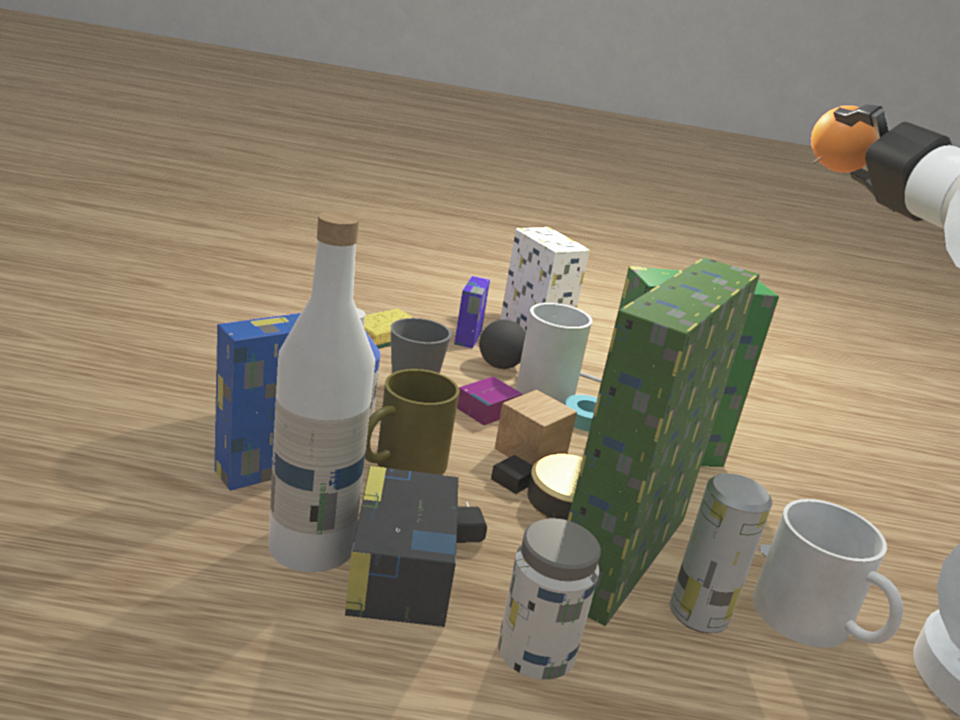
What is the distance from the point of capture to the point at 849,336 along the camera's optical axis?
1.465 meters

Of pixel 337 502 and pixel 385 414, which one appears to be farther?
pixel 385 414

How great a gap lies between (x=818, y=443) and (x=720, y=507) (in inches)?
18.61

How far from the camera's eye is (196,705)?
1.889 feet

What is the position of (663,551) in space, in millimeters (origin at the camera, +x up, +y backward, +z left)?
(-186, -816, -179)

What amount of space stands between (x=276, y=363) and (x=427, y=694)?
0.323 m

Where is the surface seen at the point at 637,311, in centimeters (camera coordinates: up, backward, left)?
(3.6, -61.8, -11.6)

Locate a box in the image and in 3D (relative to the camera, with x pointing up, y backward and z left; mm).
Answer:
(472,312), at (65, -1155, 10)

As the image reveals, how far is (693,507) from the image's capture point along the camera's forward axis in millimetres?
895

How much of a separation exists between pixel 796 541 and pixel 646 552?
0.127m

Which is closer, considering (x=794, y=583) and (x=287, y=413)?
(x=287, y=413)

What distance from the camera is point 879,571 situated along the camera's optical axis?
841 millimetres

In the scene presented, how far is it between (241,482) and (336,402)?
0.697 feet

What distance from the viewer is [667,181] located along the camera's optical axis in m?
2.447

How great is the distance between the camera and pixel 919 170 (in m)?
0.827

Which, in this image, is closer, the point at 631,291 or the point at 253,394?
the point at 253,394

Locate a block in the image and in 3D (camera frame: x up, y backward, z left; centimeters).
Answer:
[512, 474], at (-11.8, -86.5, -3.4)

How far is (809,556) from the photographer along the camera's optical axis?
2.293 ft

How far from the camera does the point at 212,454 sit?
849 millimetres
